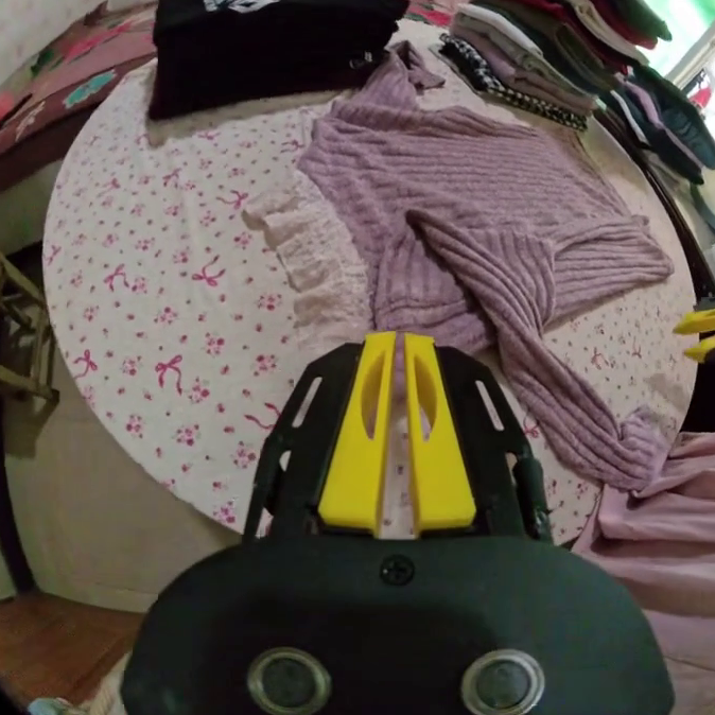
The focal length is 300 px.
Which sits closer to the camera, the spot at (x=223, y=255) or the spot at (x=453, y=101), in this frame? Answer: the spot at (x=223, y=255)
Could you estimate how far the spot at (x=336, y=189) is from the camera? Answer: 11.6 inches
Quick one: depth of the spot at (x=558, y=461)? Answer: 10.1 inches
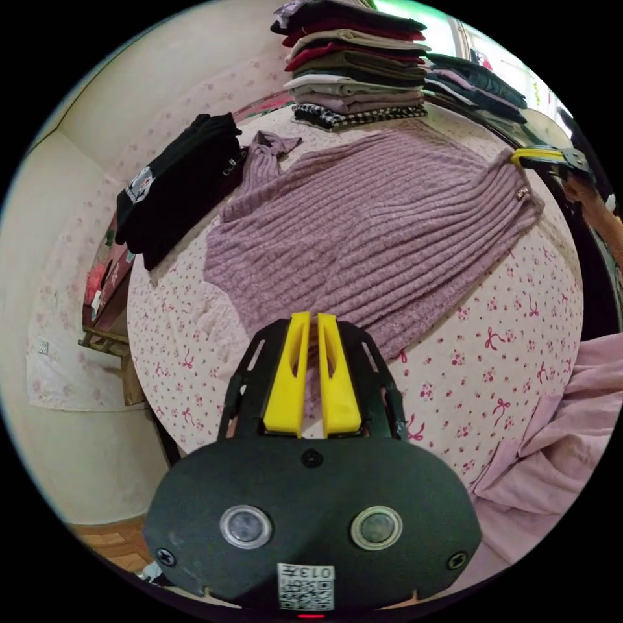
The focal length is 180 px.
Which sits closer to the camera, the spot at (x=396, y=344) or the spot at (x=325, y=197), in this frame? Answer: the spot at (x=396, y=344)
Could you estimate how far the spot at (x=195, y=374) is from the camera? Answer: 10.2 inches
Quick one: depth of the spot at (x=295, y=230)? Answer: 10.6 inches
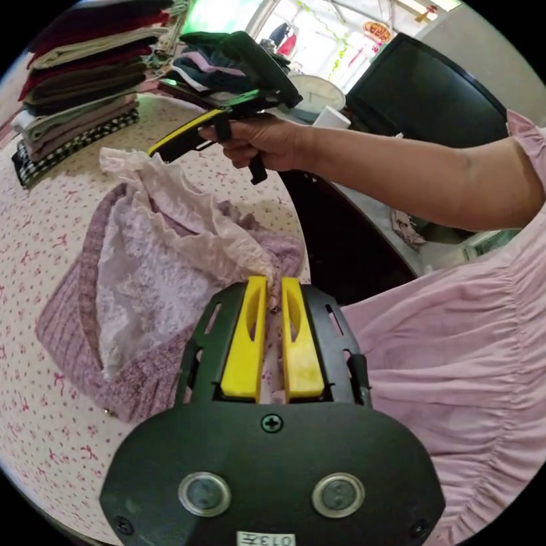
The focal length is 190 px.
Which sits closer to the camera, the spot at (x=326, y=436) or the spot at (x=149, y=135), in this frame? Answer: the spot at (x=326, y=436)
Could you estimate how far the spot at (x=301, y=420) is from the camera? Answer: 1.7 inches
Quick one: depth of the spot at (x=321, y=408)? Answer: 1.9 inches
